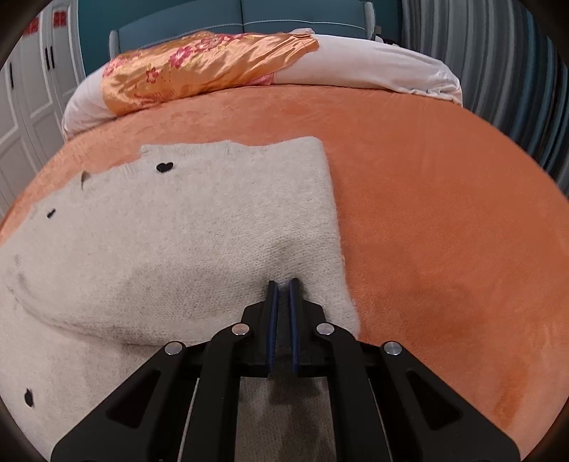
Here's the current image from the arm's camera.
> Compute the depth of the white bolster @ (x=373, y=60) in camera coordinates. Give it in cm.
47.4 centimetres
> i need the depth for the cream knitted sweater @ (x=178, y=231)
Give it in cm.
13.3 centimetres
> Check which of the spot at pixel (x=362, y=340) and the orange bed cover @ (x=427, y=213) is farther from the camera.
the orange bed cover @ (x=427, y=213)
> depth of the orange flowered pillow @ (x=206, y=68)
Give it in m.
0.476 metres
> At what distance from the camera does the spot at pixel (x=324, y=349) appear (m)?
0.068 metres
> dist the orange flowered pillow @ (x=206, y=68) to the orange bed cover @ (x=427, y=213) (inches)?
25.8 inches
